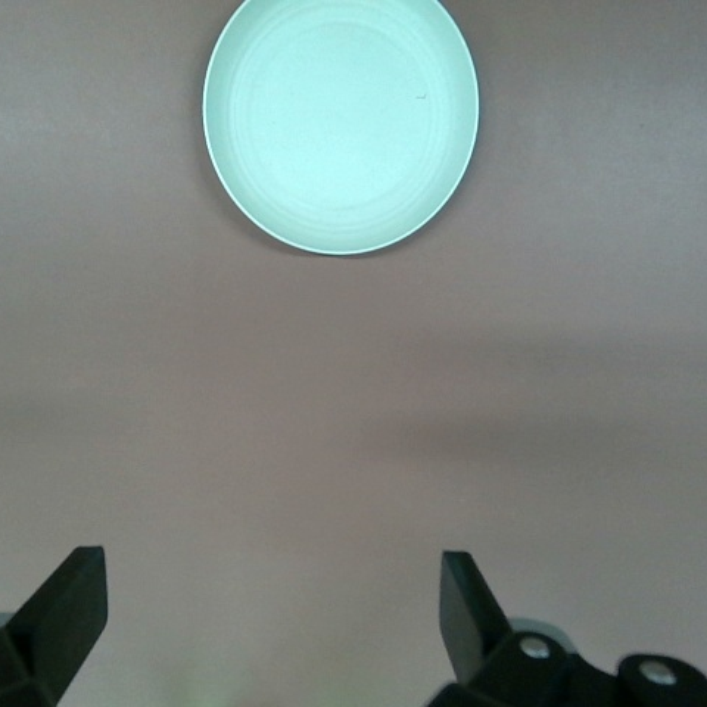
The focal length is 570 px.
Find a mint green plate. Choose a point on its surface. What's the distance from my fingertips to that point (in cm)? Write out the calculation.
Where the fingertips would meet: pixel (278, 563), depth ~ 16.4 cm
Mint green plate: pixel (343, 102), depth ~ 48.3 cm
Forward = object depth - fingertip depth = 48.3 - 16.4 = 31.9 cm
Right of the fingertips ~ 3.5 cm
Down from the fingertips ~ -27.5 cm
Distance = sqrt(forward**2 + right**2 + down**2) = sqrt(31.9**2 + 3.5**2 + (-27.5)**2) = 42.3 cm
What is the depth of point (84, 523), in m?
0.579
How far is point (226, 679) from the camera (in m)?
0.628
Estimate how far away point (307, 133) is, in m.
0.488
